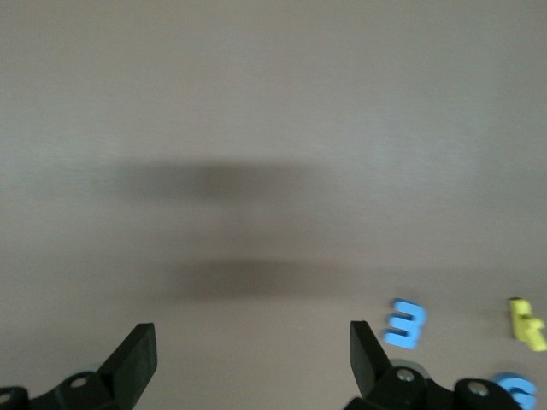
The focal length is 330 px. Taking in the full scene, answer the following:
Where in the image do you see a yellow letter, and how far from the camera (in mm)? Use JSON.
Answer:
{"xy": [527, 323], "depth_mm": 251}

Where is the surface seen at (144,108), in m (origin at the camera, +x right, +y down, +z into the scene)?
(-0.102, -0.077, 0.257)

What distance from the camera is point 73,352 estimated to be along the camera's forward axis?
28.5cm

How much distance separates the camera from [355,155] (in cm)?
25.1

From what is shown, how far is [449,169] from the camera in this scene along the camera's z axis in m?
0.25

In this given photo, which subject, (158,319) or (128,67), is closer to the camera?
(128,67)

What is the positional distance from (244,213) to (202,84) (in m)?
0.10

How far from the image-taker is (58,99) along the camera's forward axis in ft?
0.85

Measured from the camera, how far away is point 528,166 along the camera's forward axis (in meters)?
0.24

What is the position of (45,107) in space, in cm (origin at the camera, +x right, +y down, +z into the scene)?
(-18.4, -7.9, 26.2)

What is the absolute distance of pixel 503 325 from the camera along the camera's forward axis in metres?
0.26

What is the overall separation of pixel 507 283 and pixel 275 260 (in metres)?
0.18

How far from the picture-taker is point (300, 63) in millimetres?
245

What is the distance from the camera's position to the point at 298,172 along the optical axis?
0.26 meters

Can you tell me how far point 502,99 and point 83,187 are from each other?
329 millimetres

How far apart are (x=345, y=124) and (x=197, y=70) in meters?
0.12

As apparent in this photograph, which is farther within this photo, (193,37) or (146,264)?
(146,264)
